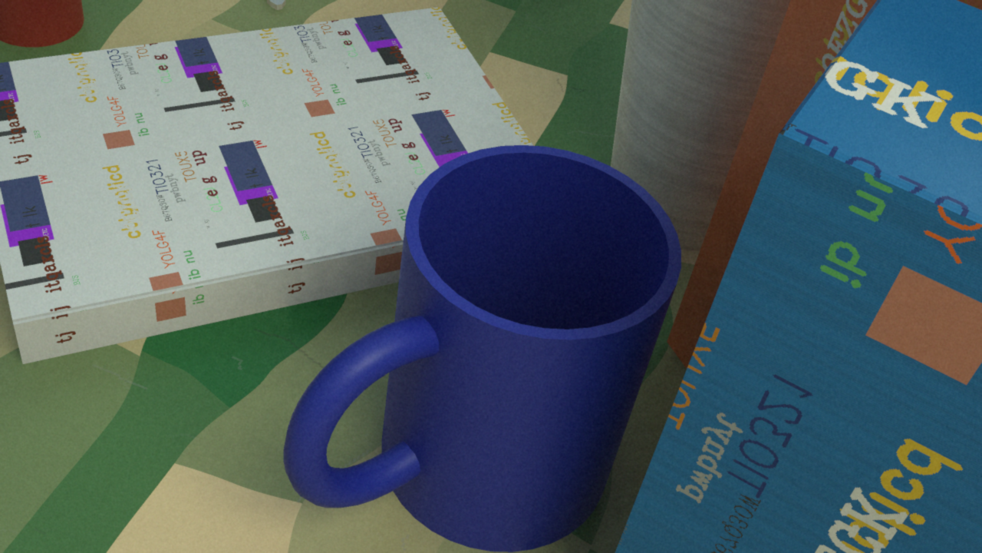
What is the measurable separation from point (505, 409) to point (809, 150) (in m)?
0.114

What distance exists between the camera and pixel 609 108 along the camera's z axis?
0.459m

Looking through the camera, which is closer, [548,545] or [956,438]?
[956,438]

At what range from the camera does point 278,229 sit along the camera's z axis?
0.361 m

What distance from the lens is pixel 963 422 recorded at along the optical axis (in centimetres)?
19.1

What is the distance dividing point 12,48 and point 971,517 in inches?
14.76

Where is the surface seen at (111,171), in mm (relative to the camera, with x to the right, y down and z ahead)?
(-121, -33, 370)

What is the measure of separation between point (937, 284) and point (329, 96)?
0.273m

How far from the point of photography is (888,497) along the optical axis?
209 mm

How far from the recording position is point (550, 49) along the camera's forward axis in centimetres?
48.2

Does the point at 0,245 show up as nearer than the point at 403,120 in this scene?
Yes

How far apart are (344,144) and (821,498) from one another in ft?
0.739

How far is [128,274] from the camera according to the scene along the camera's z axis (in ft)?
1.116

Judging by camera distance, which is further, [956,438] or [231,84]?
[231,84]

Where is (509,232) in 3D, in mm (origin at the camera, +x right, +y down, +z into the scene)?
(5, -12, 314)

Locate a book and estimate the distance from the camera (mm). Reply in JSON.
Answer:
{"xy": [225, 171], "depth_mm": 377}

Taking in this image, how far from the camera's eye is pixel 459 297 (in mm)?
256

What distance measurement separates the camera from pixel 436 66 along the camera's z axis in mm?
433
